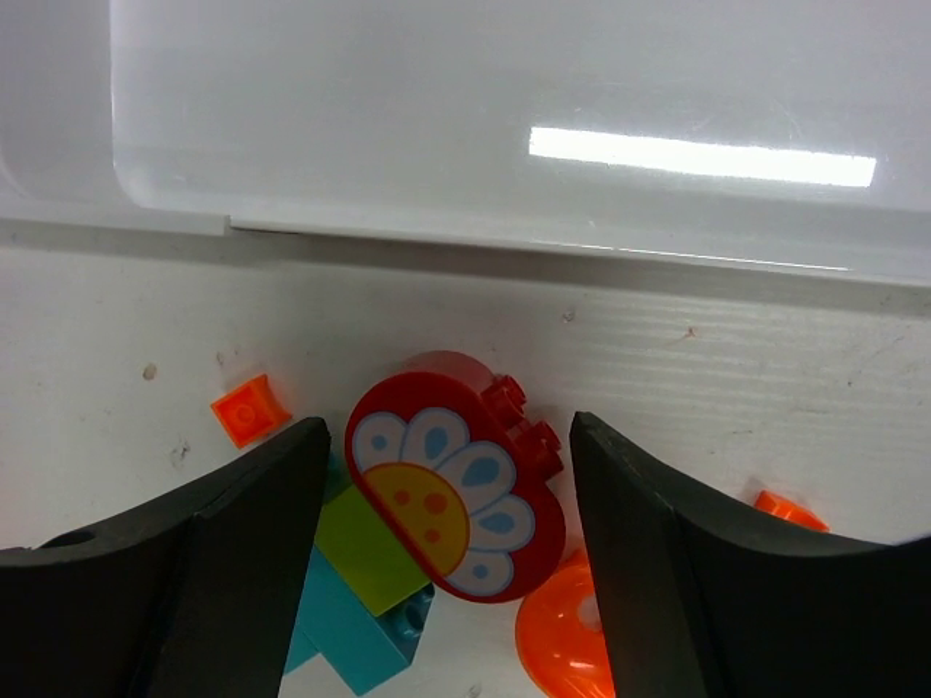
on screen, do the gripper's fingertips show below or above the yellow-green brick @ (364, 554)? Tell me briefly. In the picture, the gripper's fingertips are above the yellow-green brick @ (364, 554).
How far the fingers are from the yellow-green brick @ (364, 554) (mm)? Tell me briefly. 38 millimetres in a straight line.
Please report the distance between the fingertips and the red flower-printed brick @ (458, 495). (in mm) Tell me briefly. Estimated at 19 millimetres.
